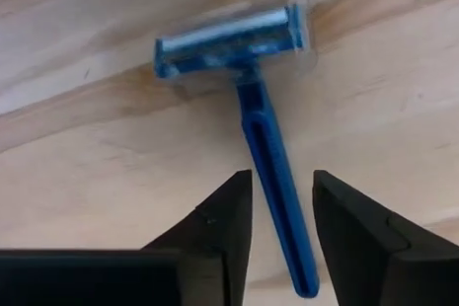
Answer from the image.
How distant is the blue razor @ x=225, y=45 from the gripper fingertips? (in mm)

52 millimetres.

